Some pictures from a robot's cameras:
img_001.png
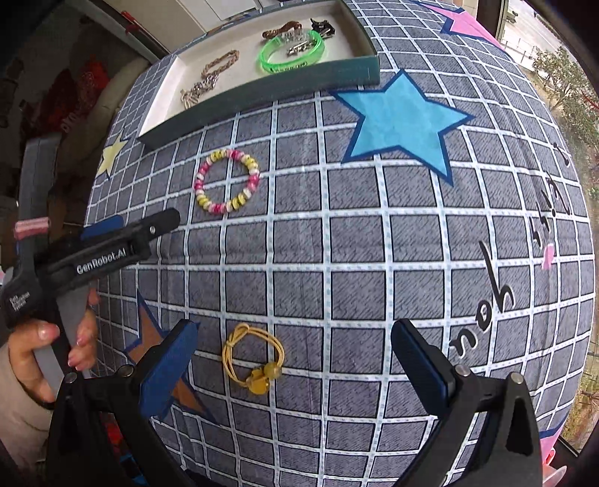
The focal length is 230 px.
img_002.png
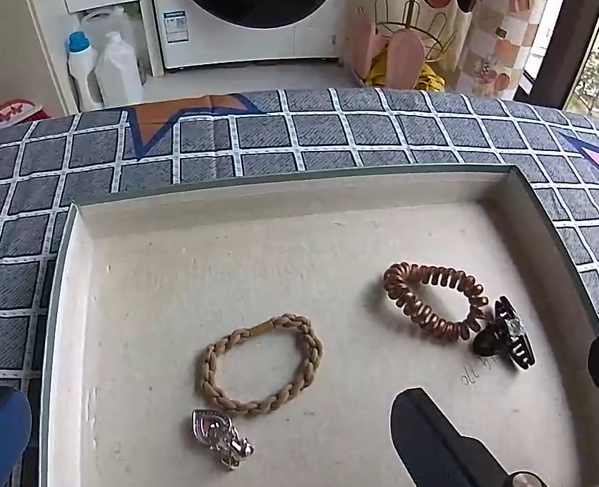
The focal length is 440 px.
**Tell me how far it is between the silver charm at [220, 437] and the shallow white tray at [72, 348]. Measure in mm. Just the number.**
89

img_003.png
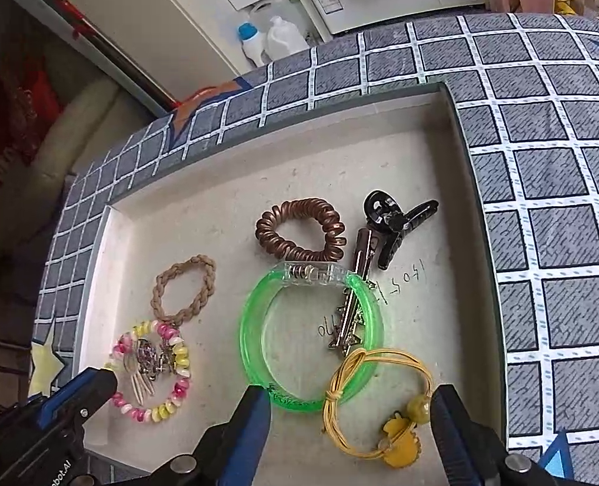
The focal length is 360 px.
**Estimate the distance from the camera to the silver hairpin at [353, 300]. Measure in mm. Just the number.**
172

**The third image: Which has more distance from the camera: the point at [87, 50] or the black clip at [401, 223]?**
point at [87, 50]

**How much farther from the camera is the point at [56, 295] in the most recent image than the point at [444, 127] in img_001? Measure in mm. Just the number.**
228

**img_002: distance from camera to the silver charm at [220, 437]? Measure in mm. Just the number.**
181

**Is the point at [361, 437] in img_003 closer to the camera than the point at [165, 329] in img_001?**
yes

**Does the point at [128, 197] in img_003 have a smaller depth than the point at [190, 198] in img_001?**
no

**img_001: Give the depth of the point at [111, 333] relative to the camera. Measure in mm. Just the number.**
236

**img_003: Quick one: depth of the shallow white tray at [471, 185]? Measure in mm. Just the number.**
148

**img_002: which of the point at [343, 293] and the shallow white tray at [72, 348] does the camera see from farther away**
point at [343, 293]

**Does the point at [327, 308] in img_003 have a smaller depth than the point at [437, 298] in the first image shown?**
no

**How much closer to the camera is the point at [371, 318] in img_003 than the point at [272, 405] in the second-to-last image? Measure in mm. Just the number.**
36

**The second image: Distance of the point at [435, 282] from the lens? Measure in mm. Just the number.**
236

